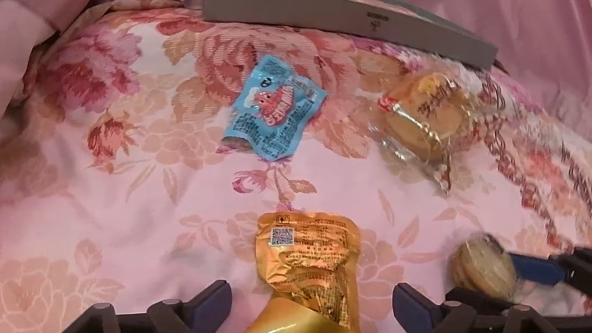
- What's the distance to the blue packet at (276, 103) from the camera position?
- ~9.3 inches
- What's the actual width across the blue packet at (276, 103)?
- ~2.3 inches
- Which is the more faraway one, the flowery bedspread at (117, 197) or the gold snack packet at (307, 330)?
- the flowery bedspread
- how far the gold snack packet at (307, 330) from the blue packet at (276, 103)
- ~6.9 inches
